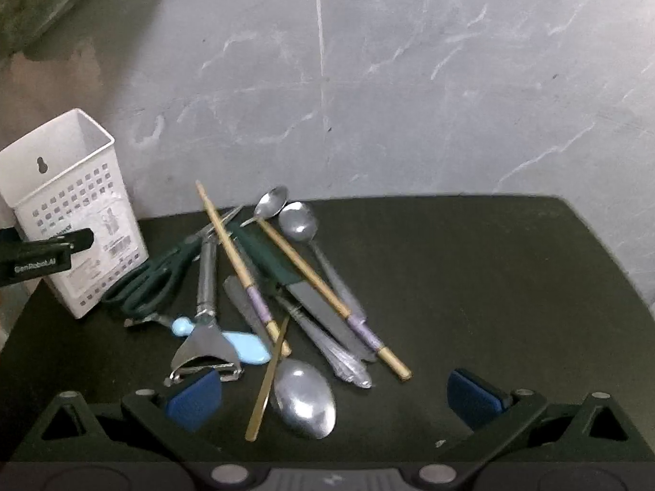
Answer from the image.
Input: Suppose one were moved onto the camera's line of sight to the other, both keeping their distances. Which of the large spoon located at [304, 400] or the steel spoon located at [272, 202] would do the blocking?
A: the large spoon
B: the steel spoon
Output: A: the large spoon
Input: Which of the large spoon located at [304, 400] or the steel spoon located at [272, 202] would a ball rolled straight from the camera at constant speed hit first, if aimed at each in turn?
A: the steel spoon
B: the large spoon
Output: B: the large spoon
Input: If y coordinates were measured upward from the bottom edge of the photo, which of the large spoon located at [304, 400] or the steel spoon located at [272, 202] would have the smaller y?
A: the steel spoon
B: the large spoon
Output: B: the large spoon
